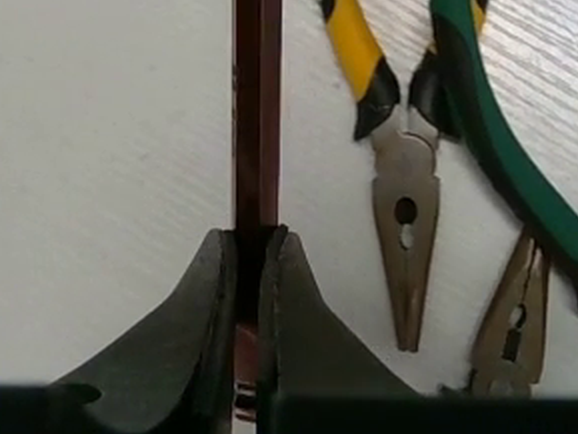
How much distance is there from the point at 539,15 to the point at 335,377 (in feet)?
0.647

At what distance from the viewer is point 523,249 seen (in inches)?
9.70

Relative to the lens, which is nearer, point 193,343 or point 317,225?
point 193,343

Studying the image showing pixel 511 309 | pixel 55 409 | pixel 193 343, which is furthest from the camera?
pixel 511 309

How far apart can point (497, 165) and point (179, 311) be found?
150 mm

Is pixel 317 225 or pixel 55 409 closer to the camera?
pixel 55 409

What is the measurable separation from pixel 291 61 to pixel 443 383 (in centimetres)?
11.8

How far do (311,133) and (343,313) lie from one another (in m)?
0.061

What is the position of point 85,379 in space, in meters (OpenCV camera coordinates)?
(-0.021, 0.017, 0.082)

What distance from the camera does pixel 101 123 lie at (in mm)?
276

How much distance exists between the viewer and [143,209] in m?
0.275

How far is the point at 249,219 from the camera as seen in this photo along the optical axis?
0.459ft

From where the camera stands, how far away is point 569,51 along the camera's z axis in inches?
9.65

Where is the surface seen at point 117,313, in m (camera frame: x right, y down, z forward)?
(-0.061, 0.034, 0.280)

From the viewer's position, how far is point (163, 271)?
0.276 meters

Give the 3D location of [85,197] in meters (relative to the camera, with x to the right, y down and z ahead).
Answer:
(-0.073, -0.007, 0.279)

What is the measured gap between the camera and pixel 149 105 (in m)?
0.272

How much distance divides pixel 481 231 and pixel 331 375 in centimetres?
18.1

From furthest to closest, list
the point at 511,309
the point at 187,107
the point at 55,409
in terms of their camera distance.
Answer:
1. the point at 187,107
2. the point at 511,309
3. the point at 55,409

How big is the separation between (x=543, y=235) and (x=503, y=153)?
2.8 cm

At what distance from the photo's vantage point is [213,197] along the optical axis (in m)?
0.270

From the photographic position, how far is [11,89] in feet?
0.922

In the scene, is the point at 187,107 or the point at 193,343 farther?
the point at 187,107
